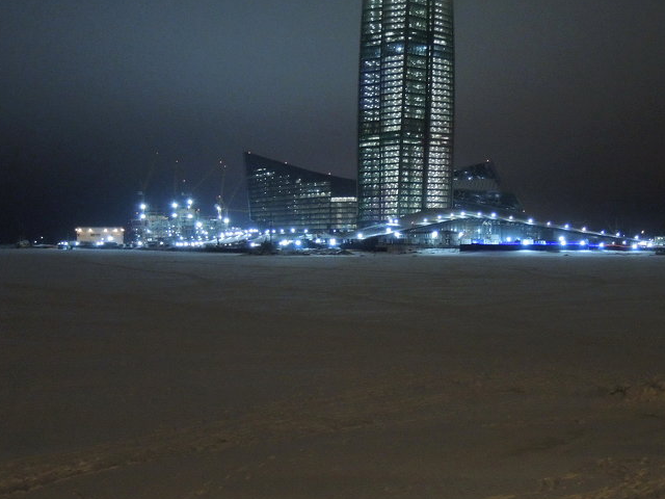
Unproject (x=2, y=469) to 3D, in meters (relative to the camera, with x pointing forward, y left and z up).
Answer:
(6.79, 2.86, -1.92)

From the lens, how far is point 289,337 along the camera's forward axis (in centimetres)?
1524

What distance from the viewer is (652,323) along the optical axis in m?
17.2

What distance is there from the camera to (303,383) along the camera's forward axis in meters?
10.6

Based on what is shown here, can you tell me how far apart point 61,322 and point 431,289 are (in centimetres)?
1426

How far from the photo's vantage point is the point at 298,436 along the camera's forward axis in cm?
780

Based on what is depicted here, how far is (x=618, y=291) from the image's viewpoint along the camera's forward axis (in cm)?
2691

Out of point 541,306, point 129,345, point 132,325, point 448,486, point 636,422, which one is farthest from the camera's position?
point 541,306

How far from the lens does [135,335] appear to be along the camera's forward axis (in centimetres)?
1575

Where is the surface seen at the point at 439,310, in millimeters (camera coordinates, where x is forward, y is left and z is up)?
(20465, -2895, -1659)

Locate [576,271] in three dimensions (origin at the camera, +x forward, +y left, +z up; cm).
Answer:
(4212, -1374, -128)

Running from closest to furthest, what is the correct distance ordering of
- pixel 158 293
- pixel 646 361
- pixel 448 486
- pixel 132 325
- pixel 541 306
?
pixel 448 486
pixel 646 361
pixel 132 325
pixel 541 306
pixel 158 293

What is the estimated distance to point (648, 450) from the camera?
6937mm

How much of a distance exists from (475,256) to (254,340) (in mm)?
64532

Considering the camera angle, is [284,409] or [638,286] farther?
[638,286]

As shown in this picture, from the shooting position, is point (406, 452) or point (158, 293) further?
point (158, 293)

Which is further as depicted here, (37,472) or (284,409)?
(284,409)

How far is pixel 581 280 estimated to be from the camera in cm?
3413

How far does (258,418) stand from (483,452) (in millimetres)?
2703

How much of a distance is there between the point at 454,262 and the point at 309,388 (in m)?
48.2

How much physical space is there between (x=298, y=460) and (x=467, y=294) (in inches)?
757

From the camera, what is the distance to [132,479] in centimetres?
645

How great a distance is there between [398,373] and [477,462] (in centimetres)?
444
